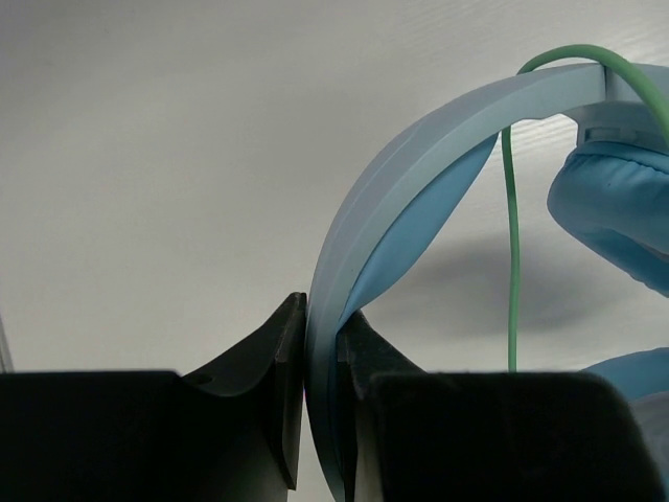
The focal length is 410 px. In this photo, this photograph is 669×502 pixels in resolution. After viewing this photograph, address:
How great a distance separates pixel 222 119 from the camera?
0.349 meters

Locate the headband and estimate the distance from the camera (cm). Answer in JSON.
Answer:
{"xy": [418, 157], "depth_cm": 10.6}

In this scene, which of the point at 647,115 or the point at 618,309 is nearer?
the point at 647,115

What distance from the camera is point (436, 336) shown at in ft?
1.032

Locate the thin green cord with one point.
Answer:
(511, 251)

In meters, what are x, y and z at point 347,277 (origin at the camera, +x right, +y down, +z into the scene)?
(0.003, 0.005, 0.108)

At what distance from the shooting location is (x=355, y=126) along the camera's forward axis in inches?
12.73

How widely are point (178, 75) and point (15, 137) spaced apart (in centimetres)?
18.7

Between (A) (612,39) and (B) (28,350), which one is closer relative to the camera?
(A) (612,39)

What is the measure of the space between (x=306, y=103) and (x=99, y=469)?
13.15 inches

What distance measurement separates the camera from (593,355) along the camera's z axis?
0.290 metres

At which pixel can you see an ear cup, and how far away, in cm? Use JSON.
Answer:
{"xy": [617, 209], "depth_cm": 13.0}

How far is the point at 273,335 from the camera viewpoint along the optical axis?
0.102m

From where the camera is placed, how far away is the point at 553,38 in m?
0.289

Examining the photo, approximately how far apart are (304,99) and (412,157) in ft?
0.822

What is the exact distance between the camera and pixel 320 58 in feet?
1.078

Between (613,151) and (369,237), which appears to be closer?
(369,237)

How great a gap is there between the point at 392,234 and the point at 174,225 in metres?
0.298

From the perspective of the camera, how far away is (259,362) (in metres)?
0.085

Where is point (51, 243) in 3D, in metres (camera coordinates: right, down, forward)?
(-0.277, -0.013, 0.393)
